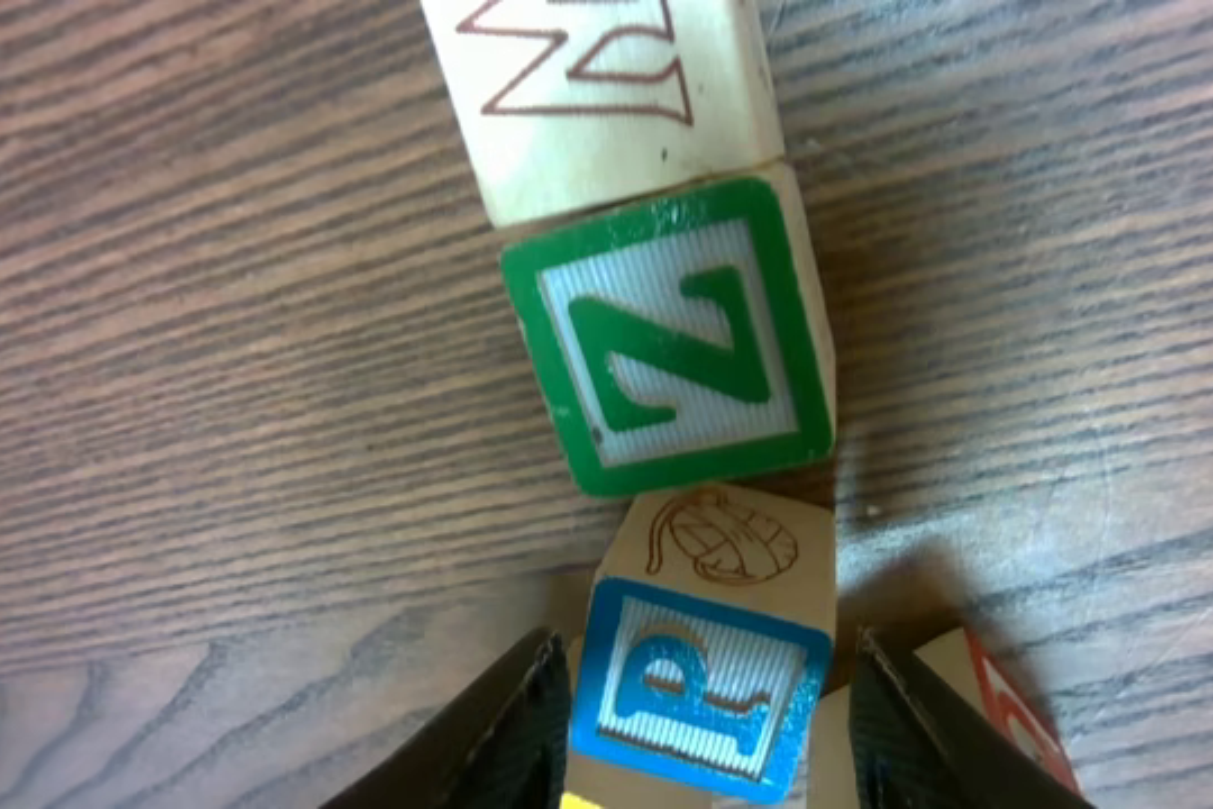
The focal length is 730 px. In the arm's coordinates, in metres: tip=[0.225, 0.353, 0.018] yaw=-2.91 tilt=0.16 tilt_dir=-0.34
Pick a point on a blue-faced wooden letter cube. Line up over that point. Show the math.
Blue-faced wooden letter cube: pixel (701, 695)
Going straight down, the gripper lands at: (704, 669)
Gap right in the picture ≈ 0.001 m
Gap up in the picture ≈ 0.000 m
Picture right, in the arm's axes = (cos(yaw), sin(yaw)) = (cos(-2.91), sin(-2.91)) = (-0.973, -0.230)
Picture up, in the arm's axes = (-sin(yaw), cos(yaw)) = (0.230, -0.973)
Move = gap right · picture right + gap up · picture up = 0.001 · (-0.973, -0.230) + 0.000 · (0.230, -0.973) = (-0.001, 0.000) m
Target = tip + move = (0.225, 0.353) + (-0.001, 0.000) = (0.224, 0.353) m
Length of the move = √((-0.001)² + 0.000²) = 0.001 m
Lined up before moving (within 0.02 m)? 0.001 < 0.02, so yes
